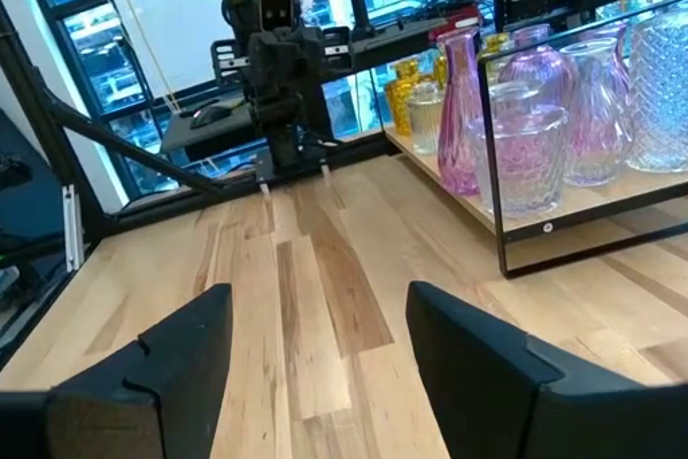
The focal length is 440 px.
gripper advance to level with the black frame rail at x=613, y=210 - 23 centimeters
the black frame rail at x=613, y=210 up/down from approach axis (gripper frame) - 5 centimeters down
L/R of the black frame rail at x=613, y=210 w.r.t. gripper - right
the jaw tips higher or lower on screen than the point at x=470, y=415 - higher
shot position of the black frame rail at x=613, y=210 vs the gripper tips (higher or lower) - higher
